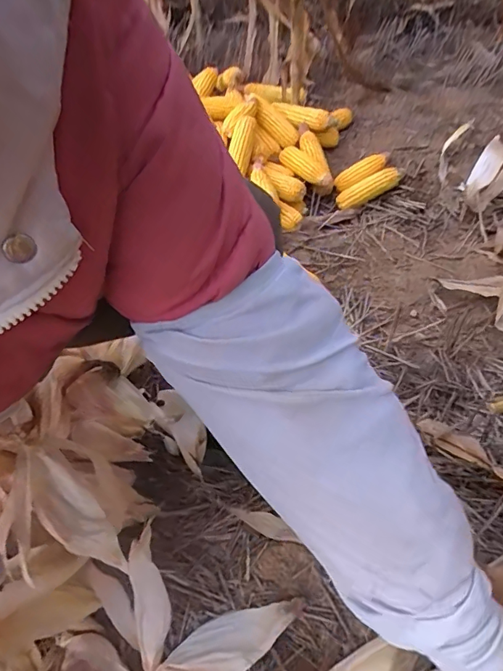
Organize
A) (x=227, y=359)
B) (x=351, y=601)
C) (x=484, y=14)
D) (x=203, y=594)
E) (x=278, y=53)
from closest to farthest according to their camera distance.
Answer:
1. (x=227, y=359)
2. (x=351, y=601)
3. (x=203, y=594)
4. (x=278, y=53)
5. (x=484, y=14)

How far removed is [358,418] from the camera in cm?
31.1

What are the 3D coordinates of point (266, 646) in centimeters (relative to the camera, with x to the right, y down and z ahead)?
(1.9, 38.2, 56.7)

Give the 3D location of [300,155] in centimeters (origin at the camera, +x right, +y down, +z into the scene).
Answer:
(12.1, -44.6, 114.0)

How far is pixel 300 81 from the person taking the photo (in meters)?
1.24

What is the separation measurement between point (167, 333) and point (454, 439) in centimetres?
53.5

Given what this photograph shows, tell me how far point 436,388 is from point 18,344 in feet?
2.28

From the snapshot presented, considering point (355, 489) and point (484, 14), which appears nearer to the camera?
point (355, 489)

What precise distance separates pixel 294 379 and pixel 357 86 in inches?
54.88

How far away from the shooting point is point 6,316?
0.20 metres

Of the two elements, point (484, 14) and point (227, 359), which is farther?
point (484, 14)

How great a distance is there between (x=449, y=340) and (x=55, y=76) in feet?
2.71

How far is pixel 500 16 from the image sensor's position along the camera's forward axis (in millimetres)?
1787

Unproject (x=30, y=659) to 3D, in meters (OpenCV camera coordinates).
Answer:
(-0.215, 0.316, 0.450)

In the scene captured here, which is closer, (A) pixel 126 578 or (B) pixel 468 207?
(A) pixel 126 578

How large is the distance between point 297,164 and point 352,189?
14.8 centimetres

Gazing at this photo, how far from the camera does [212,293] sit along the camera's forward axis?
10.58 inches

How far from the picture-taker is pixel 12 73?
14.4cm

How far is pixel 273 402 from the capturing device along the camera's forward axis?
30.1 centimetres

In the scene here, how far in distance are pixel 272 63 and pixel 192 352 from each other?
5.183 ft

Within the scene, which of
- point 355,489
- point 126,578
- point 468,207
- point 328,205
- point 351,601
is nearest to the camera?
point 355,489

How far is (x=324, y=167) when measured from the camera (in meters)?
1.12

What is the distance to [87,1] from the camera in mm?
156
